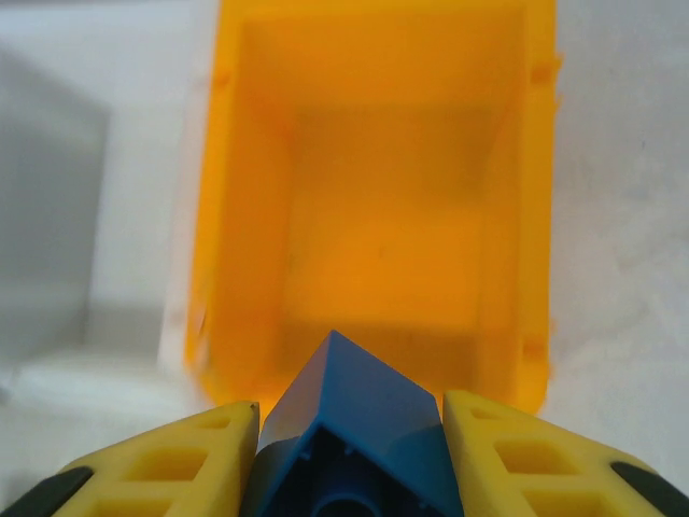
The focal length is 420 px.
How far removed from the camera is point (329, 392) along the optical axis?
7.5 cm

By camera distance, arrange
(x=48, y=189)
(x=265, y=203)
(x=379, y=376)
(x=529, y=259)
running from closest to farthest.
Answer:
(x=379, y=376), (x=529, y=259), (x=265, y=203), (x=48, y=189)

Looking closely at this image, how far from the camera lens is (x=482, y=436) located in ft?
0.23

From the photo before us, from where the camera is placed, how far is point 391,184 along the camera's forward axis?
0.711ft

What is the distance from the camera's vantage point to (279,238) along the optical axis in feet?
0.68

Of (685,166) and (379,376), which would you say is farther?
(685,166)

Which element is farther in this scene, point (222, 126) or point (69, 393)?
point (69, 393)

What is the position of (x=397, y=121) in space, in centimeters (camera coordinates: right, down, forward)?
(3.0, -7.2, 21.9)

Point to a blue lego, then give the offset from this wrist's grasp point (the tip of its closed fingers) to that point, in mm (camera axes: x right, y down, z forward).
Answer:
(355, 415), offset (1, -9, -21)

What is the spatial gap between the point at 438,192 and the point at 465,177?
0.01 metres

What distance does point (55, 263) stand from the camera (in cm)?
21.5

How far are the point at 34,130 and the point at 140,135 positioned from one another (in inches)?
2.20

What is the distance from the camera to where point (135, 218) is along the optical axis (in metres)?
0.24

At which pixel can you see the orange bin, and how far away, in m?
[377, 237], 0.216 m

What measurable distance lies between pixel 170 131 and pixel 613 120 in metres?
0.23

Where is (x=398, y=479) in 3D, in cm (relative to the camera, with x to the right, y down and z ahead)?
(0.9, 3.3, 6.3)

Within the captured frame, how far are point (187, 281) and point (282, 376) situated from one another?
0.08m

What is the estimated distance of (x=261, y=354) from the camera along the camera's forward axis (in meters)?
0.20

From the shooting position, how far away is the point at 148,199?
0.24 metres
